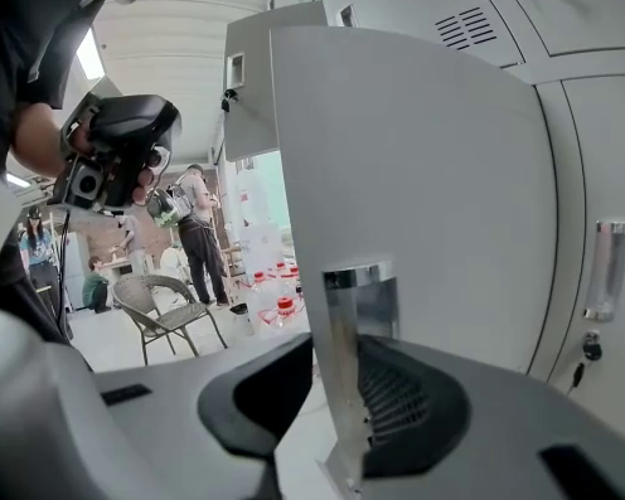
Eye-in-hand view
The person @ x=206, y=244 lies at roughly 215.8 cm from the camera.
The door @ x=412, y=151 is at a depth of 9.6 cm.
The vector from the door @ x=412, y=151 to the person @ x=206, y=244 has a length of 244.8 cm.
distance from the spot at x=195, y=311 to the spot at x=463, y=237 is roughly 150.5 cm
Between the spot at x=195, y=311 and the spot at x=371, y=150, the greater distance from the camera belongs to the spot at x=195, y=311.
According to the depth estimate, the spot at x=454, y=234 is 9.6 cm from the camera.
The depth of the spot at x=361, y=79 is 9.5 cm.
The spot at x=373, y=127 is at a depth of 9.9 cm.
